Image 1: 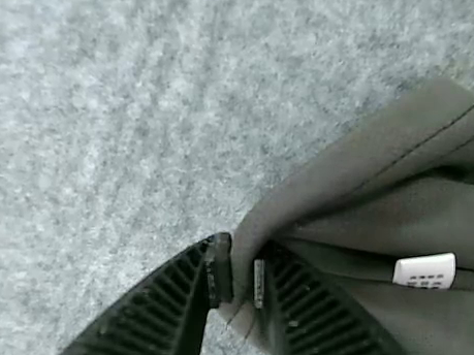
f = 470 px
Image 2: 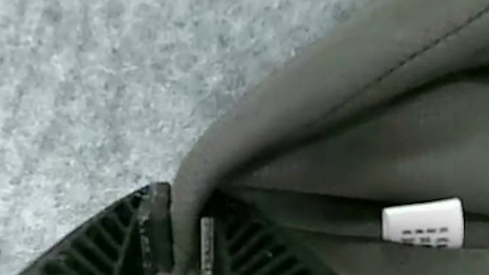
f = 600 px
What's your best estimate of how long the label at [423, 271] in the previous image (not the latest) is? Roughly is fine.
2 centimeters

